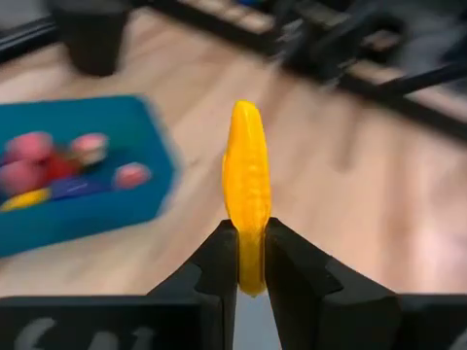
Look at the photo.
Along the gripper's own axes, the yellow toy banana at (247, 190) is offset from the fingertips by 0.1 cm to the left, 1.7 cm up and 0.3 cm back.
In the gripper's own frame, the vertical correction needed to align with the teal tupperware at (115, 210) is 6.5 cm down.
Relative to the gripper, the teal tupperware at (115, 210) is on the left.
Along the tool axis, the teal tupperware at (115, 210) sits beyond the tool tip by 15.2 cm.
